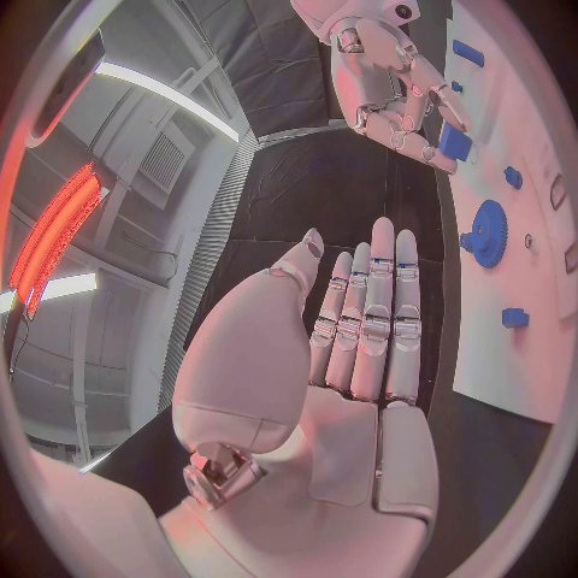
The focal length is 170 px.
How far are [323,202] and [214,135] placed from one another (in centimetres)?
185.6

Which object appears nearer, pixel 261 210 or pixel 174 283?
pixel 261 210

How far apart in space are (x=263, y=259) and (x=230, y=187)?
782mm

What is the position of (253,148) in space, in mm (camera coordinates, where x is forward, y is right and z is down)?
(1289, -357, -1084)

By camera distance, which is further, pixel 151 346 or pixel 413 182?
pixel 151 346

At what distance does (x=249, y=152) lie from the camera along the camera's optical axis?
1.297m

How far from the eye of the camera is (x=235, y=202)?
45.69 inches

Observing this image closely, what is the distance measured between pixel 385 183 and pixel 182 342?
1559 millimetres

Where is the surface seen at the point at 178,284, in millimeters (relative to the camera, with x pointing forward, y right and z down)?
(1251, -1004, -52)

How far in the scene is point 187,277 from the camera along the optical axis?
1221 mm

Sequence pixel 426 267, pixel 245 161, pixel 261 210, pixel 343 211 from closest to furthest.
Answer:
pixel 426 267 < pixel 343 211 < pixel 261 210 < pixel 245 161

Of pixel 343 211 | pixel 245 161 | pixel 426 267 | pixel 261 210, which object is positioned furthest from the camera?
pixel 245 161

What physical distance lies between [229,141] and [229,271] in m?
1.436

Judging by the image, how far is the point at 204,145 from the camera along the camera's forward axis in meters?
1.565

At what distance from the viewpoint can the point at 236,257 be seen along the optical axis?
100.3cm

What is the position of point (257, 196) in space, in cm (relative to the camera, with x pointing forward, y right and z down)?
(106.3, -24.3, -53.9)

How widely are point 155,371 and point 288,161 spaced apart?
180.1cm

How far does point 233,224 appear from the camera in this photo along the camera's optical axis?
3.619 ft

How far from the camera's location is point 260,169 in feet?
3.732

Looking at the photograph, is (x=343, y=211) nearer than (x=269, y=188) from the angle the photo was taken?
Yes

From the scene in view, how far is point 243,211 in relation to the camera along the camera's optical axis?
1.086 meters

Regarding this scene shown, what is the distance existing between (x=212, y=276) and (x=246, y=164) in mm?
861

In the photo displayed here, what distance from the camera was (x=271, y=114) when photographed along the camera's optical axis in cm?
100.1
